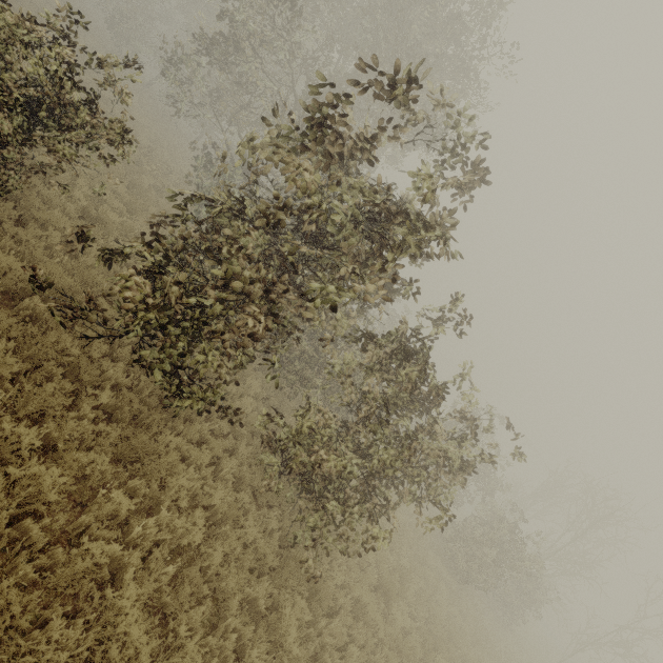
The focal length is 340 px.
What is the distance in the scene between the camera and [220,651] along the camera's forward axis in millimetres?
5016

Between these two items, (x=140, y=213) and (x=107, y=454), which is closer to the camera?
(x=107, y=454)

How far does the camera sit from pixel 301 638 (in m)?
6.62

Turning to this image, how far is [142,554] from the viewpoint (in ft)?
15.9

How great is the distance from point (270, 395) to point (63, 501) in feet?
25.1

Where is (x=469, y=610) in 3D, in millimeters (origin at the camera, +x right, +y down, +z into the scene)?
(6384, 12901, 15602)

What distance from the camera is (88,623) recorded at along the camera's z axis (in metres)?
4.04

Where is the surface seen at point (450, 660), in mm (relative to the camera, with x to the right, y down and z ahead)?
(3611, 9953, 10231)

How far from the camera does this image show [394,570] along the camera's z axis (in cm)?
1163

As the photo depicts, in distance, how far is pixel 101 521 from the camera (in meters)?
4.88

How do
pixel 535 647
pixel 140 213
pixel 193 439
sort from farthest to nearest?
pixel 535 647 → pixel 140 213 → pixel 193 439

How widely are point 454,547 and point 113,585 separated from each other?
17502 millimetres

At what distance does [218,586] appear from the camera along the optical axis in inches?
229

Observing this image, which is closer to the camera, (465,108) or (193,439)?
(465,108)

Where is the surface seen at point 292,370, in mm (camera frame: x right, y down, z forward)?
(-1341, 1332, 11402)

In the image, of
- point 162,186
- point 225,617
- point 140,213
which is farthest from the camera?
point 162,186

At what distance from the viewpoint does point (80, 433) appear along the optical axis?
486cm

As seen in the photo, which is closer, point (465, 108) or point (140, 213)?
point (465, 108)

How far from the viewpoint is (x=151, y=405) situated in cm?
694

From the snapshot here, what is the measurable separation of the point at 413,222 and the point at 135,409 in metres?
5.90

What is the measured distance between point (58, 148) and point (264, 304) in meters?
3.67

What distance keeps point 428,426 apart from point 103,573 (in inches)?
240

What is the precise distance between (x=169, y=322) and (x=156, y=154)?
62.3ft
